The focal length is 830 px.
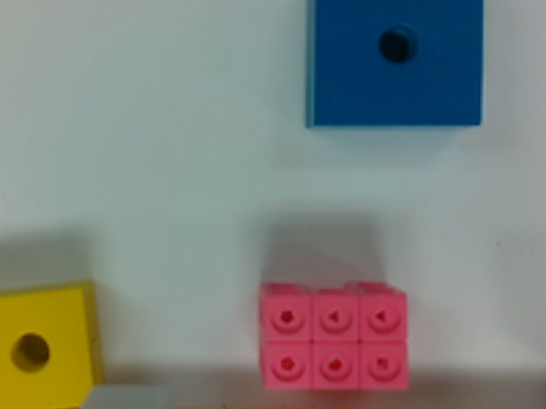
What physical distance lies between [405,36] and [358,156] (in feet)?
0.185

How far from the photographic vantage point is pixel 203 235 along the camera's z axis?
1.237 ft

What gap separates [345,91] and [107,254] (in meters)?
0.128

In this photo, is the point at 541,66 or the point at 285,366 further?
the point at 541,66

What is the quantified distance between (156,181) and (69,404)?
0.104 meters

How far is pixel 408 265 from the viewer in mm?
384

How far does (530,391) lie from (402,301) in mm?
87

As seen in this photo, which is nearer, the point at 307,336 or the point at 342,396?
the point at 307,336

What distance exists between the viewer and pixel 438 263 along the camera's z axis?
38.5cm

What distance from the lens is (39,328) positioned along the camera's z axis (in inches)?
13.57

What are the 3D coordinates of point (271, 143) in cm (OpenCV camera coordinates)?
(-0.1, -2.8, 37.8)

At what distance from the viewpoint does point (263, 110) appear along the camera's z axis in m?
0.377

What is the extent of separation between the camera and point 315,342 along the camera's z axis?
347mm

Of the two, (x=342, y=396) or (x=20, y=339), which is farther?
(x=342, y=396)

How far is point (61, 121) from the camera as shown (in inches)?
14.60

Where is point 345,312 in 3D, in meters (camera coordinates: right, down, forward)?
(0.030, 0.044, 0.348)

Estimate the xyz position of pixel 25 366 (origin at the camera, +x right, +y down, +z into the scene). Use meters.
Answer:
(-0.105, 0.069, 0.351)

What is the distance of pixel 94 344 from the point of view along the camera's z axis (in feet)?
1.178

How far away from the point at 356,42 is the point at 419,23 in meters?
0.027

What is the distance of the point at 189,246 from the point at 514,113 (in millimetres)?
158

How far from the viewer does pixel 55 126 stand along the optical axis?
0.371 metres
